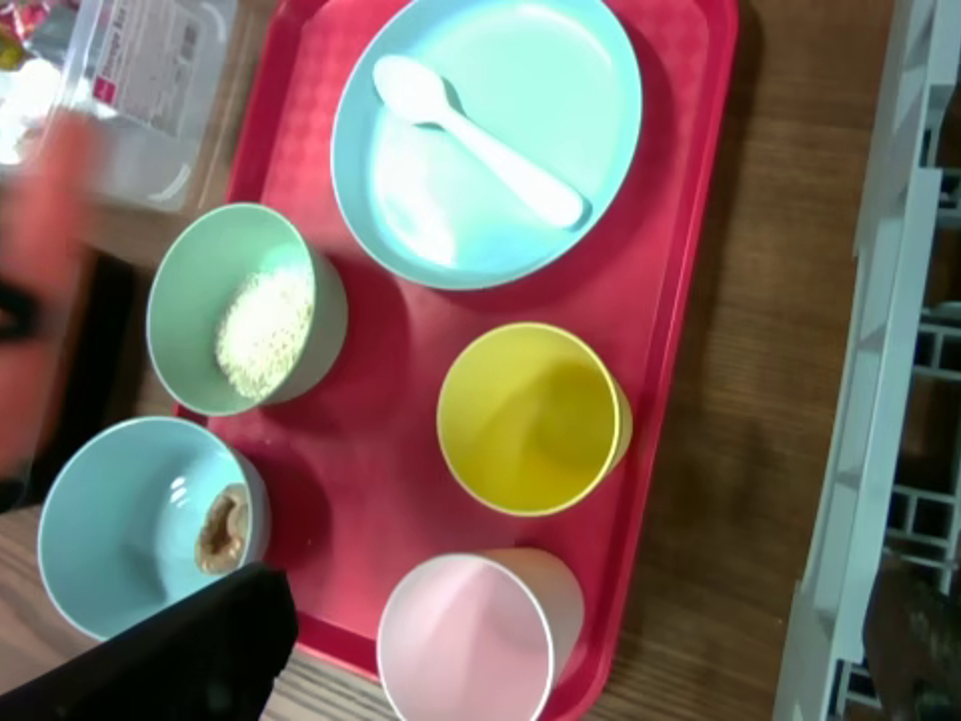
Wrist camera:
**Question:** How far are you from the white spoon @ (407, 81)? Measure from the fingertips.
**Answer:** Estimated at 35.7 cm.

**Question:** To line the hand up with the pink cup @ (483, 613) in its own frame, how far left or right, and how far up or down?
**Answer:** Move the gripper 4.3 cm to the left and 16.6 cm down.

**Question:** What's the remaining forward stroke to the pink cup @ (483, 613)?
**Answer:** 15.7 cm in the pointing direction.

